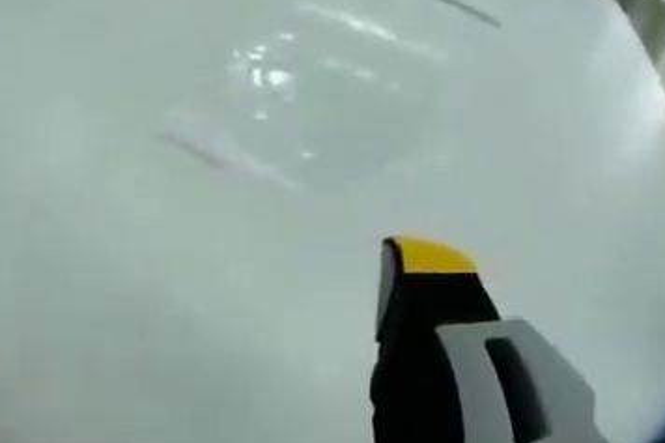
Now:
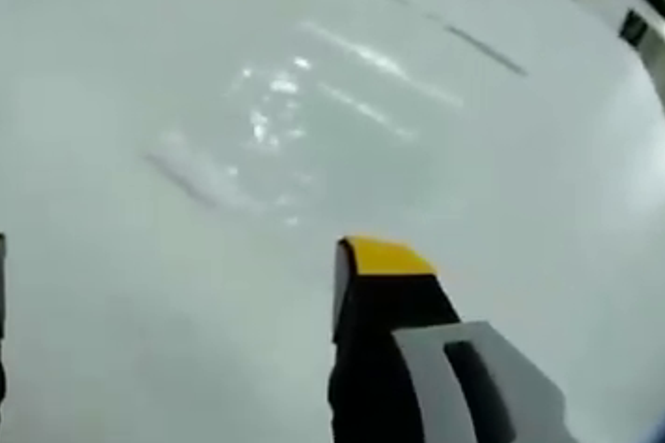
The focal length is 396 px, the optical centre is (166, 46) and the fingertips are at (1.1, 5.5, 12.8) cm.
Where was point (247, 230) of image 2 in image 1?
[262, 194]
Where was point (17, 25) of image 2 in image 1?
[12, 30]
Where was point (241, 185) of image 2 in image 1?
[250, 153]
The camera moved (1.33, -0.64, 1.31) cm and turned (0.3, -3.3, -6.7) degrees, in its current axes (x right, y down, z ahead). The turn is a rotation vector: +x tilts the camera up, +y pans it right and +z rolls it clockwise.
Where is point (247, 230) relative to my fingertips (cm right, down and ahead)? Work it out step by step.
In image 1: (262, 194)
Lens distortion: large, but it mostly cancels out here
With the camera's turn undone = (262, 194) rotated by (-0.3, 3.3, 6.7) degrees = (268, 210)
Parallax in x = 268 - 247 = 21 px
Pixels from centre = 268 - 166 = 102 px
Depth = (focal length * move right - pixels from centre * move ahead) / parallax = (396 * 1.33 - 102 * 1.31) / 21 = (526.68 - 133.62) / 21 = 393.06 / 21 = 18.7 cm
Right of the camera ≈ 4.2 cm
Down from the camera ≈ 9.6 cm
Offset = (right, down, depth) - fingertips = (4.2, 9.6, 18.7) - (1.1, 5.5, 12.8) = (3.1, 4.1, 5.9) cm
Between the fingers? no
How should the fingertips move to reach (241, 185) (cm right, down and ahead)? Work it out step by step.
In image 1: (250, 153)
Lens distortion: too large to triangulate
Estimated depth ≈ 21.0 cm
Right of the camera ≈ 4.3 cm
Down from the camera ≈ 7.9 cm
Offset = (right, down, depth) - fingertips = (4.3, 7.9, 21.0) - (1.1, 5.5, 12.8) = (3.2, 2.4, 8.2) cm
Between the fingers? no
